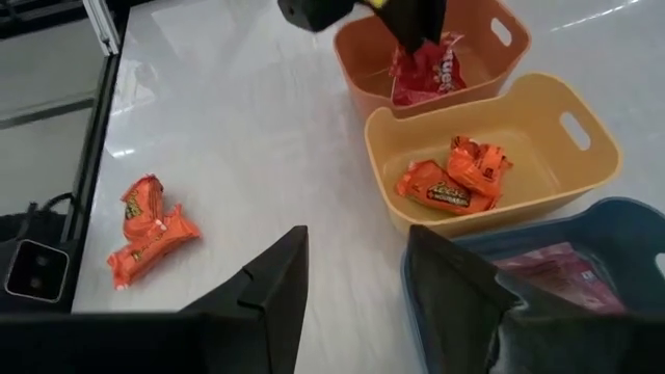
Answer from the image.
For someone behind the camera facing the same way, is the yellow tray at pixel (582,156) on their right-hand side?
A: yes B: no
A
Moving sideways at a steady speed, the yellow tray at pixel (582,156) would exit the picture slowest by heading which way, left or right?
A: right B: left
B
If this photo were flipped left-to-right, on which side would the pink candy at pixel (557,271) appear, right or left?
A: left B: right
A
